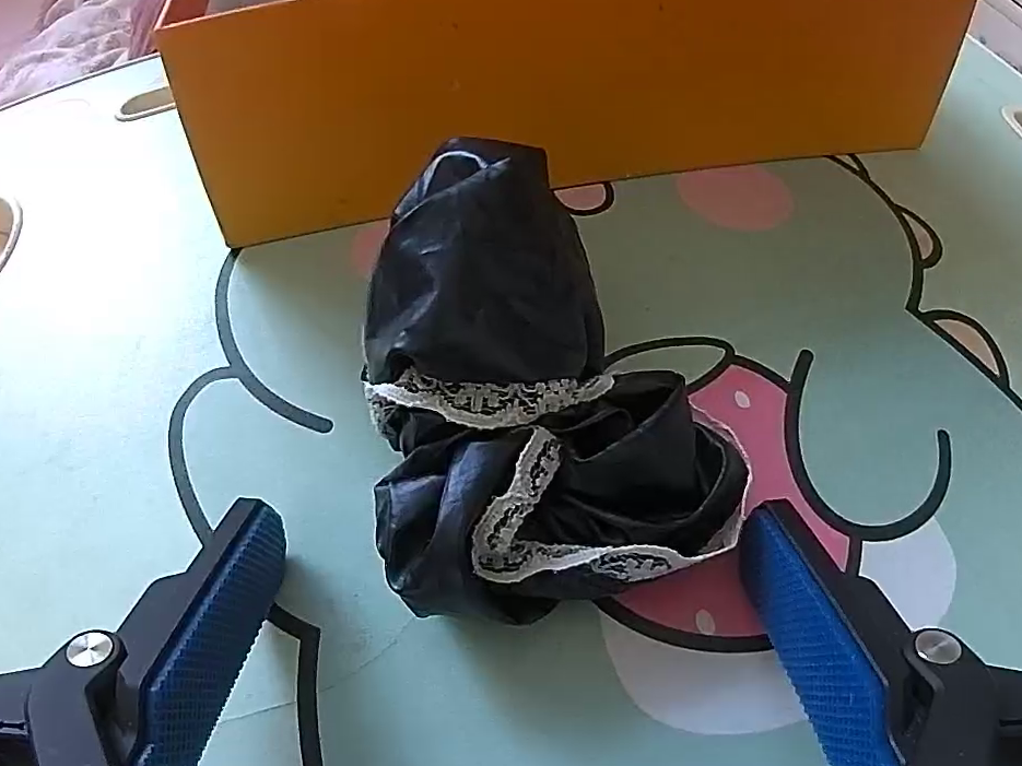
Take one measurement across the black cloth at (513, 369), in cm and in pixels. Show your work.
True size ~ 8.2 cm
Edge pixels: (437, 150), (594, 600)
Size in pixels = sqrt((594 - 437)**2 + (600 - 150)**2) = 477 px
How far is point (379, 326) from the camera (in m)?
0.104
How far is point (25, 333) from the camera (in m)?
0.154
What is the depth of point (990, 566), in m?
0.111
